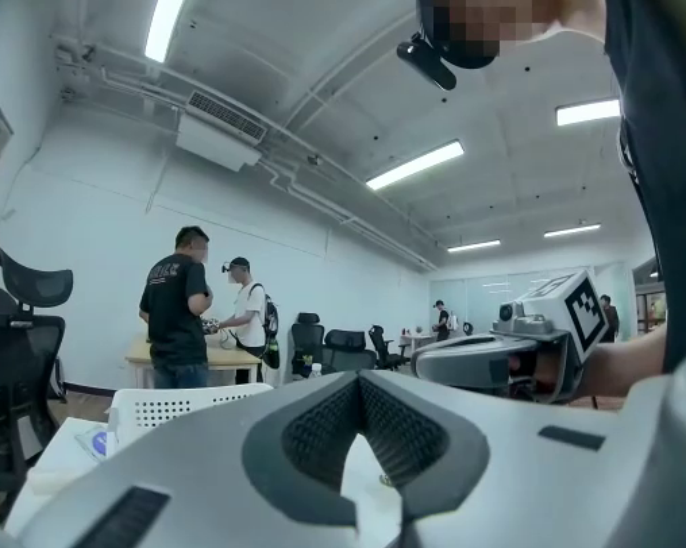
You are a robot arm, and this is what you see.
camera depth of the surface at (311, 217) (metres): 3.4
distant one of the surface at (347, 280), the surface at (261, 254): surface at (347, 280)
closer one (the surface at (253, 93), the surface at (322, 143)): surface at (253, 93)
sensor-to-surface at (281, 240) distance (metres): 3.0
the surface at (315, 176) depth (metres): 3.2
